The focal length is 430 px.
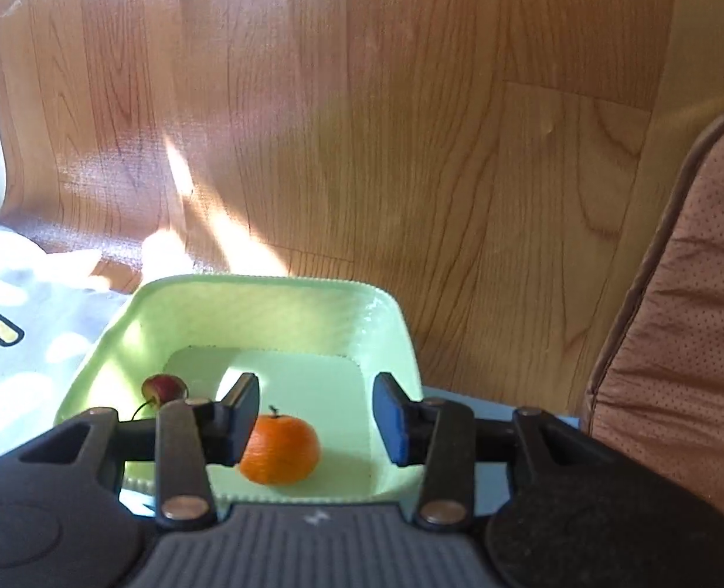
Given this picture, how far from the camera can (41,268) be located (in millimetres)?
356

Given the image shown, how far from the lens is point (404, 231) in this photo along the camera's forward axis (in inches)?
11.61

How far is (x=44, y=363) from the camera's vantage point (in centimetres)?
25.4

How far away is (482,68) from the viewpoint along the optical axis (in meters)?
0.21

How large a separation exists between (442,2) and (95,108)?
1.067 ft

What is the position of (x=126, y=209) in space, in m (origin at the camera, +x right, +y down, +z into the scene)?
(-0.228, -0.082, 0.378)

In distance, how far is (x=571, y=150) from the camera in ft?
0.73

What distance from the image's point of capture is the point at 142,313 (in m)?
0.26

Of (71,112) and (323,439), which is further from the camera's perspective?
(71,112)

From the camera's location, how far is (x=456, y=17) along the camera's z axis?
195 millimetres

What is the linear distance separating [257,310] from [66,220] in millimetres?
296

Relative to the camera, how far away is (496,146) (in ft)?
0.78

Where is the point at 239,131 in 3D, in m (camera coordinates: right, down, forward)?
(-0.085, -0.115, 0.286)

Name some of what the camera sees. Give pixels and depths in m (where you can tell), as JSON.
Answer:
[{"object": "brown cushion", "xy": [706, 349]}, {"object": "pale green tray", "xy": [383, 326], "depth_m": 0.281}, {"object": "orange tangerine", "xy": [282, 449], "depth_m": 0.180}, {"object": "dark red cherry", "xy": [165, 387], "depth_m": 0.234}]

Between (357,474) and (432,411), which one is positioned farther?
(357,474)

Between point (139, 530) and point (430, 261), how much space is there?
0.27 metres

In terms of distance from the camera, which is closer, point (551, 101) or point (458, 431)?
point (458, 431)

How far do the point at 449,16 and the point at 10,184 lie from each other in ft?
1.88
